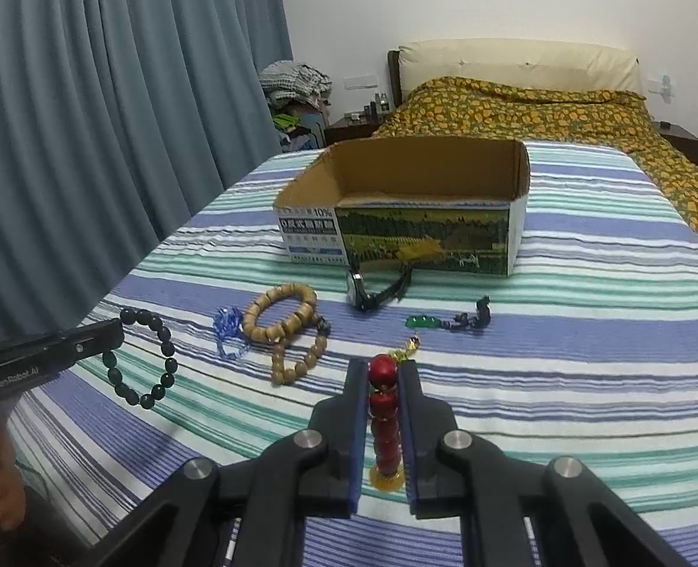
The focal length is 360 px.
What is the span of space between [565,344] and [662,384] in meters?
0.10

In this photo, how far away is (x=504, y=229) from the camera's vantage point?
0.32m

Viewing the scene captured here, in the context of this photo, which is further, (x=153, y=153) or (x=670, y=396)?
(x=153, y=153)

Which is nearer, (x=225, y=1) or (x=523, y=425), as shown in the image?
(x=523, y=425)

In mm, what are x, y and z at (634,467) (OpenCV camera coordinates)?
(189, 128, 160)

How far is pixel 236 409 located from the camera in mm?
288

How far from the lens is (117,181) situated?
1229 mm

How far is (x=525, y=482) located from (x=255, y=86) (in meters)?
2.21

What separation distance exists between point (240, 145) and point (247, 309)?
5.715 feet

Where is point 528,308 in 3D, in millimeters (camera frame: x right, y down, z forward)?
(168, 24, 307)

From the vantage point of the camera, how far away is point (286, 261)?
18.18 inches

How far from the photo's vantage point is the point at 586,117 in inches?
60.14

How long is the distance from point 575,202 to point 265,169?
0.68 metres

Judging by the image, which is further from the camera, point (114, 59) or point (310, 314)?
point (114, 59)

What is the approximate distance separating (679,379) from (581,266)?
170mm

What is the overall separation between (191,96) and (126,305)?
1.51m

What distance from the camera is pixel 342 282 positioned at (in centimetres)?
40.3

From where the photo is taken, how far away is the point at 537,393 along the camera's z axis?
0.23 meters

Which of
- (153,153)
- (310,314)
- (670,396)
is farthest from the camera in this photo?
(153,153)

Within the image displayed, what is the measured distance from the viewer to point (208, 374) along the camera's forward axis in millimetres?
328

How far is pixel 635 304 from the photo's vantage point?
0.27 metres

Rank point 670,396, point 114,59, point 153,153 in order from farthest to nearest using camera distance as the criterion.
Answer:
point 153,153, point 114,59, point 670,396

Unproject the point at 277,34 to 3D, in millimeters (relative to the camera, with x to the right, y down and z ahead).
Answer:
(-581, -1854, 2182)
